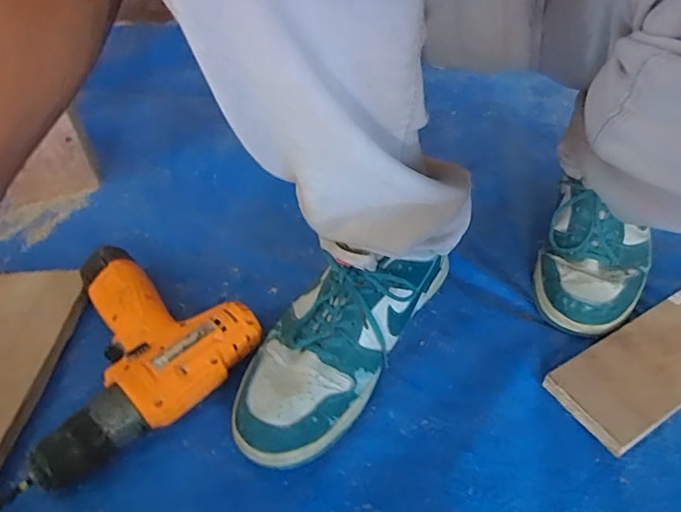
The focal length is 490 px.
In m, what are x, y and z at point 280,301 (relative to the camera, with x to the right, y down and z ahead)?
(-0.059, 0.047, 0.515)

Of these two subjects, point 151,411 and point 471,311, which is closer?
point 151,411

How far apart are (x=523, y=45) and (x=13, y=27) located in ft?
1.11

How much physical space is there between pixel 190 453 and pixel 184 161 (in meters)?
0.44

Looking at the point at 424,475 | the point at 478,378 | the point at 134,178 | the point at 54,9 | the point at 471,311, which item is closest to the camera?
the point at 54,9

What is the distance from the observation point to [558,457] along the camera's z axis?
37.7cm

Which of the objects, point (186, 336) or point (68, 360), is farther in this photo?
point (68, 360)

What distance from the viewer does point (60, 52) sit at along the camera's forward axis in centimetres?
28.2

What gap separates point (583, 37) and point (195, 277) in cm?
43.3

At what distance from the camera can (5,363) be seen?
0.46 metres

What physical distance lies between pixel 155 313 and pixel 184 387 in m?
0.08

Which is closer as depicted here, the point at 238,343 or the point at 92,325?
the point at 238,343

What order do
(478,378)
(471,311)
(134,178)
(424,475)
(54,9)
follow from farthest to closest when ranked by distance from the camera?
1. (134,178)
2. (471,311)
3. (478,378)
4. (424,475)
5. (54,9)

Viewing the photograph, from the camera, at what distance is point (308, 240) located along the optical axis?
0.58 m

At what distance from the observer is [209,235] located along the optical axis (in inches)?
23.82

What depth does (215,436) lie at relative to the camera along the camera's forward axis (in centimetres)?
41.1

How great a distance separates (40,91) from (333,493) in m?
0.32

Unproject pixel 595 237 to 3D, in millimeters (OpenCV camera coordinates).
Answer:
(250, -18, 456)

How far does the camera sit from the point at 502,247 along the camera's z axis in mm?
543

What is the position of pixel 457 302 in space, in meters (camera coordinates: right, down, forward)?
(0.121, 0.047, 0.492)

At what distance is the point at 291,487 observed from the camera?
0.38m

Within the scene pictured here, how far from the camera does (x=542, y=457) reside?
377 mm

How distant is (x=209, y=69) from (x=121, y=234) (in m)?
0.44
